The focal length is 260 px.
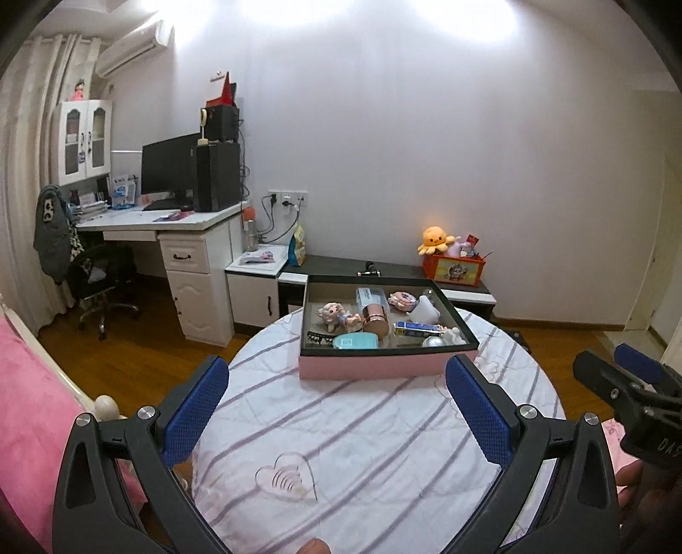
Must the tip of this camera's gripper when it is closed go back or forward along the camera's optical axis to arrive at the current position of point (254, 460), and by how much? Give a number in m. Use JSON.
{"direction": "forward", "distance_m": 0.108}

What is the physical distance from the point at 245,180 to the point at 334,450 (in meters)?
1.586

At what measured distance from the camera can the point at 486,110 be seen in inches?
44.20

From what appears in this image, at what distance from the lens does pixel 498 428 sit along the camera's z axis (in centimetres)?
6.1

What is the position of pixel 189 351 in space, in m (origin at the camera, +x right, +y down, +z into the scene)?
(-0.835, 0.416, 1.316)

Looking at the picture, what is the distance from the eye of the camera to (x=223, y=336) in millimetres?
1378

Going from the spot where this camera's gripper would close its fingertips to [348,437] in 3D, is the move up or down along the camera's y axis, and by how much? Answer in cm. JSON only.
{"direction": "down", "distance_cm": 15.8}

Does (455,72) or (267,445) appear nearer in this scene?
(267,445)

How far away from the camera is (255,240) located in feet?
5.146

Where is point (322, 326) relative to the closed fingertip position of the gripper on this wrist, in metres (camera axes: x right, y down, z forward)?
(-0.021, 0.052, 0.353)

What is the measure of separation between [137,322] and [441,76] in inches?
99.29

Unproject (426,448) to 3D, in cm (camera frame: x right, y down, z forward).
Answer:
(11.4, 20.9, 26.3)

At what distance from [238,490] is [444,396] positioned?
1.008 feet

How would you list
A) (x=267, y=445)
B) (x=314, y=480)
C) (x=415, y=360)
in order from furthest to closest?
1. (x=415, y=360)
2. (x=267, y=445)
3. (x=314, y=480)

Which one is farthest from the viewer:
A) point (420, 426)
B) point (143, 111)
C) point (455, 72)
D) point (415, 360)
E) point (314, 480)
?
point (143, 111)

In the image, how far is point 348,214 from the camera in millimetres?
1521

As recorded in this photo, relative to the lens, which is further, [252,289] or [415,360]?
[252,289]

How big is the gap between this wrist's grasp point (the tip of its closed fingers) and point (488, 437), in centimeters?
8.6

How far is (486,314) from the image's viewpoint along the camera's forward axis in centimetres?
127.3

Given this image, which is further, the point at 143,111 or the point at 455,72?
the point at 143,111

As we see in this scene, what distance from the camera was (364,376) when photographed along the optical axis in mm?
372

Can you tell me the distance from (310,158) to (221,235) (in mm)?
670

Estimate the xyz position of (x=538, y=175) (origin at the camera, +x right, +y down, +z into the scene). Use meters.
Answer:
(1.325, -0.678, 1.220)

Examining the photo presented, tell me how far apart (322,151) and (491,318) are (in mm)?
1358

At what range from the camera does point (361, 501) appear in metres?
0.201

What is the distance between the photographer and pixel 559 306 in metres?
1.563

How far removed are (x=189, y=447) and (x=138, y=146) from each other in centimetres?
231.8
